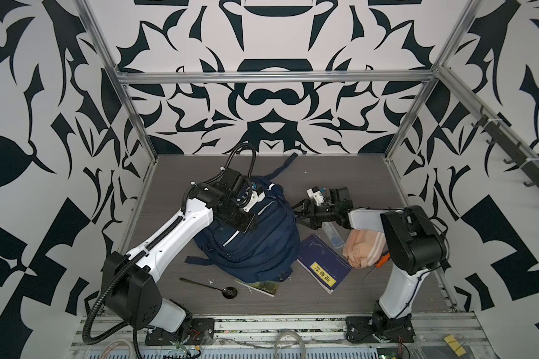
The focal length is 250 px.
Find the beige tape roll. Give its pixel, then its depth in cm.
(103, 356), 70.4 cm
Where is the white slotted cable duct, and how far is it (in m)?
(328, 356), 0.717 m
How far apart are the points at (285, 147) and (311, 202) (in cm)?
45.5
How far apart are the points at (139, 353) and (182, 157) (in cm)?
83.4
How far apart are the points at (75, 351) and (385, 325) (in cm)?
88.2
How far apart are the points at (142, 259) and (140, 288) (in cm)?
5.0
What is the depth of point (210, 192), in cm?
56.8
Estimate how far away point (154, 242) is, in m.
0.46
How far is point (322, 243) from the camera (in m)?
0.94
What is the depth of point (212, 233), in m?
0.88
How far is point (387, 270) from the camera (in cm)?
88.4
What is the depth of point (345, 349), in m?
0.73
